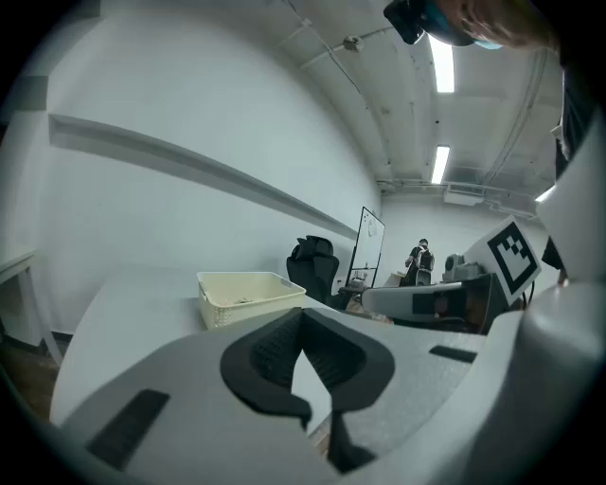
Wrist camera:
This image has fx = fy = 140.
For this image, determine the depth of the spot at pixel [418, 224]. No need to be exact. Reply in plain English. Looks like 3.4 m.
i need the depth for the basket near [249, 292]
No need to be exact. Reply in plain English. Somewhere near 0.6 m.
Tell me if the spot at pixel [272, 116] is farther away than the spot at pixel [375, 238]. nope
How much distance separates the camera from the spot at pixel [281, 145]? No need to be exact. Reply in plain English. It's 1.1 m away.
distance camera the spot at pixel [349, 298]
No need to be exact. Reply in plain English. Roughly 1.3 m.
How far apart are the spot at pixel [375, 238] and the basket near [249, 292] in real space, point to point? No need to be exact. Reply in plain English. That's roughly 2.4 m.
The spot at pixel [338, 184] vs the spot at pixel [189, 215], which is nearer the lens? Reply in plain English. Going with the spot at pixel [189, 215].
How far does the spot at pixel [418, 224] sit from the spot at pixel [189, 215]? No need to be exact. Reply in plain English. They're about 4.8 m apart.
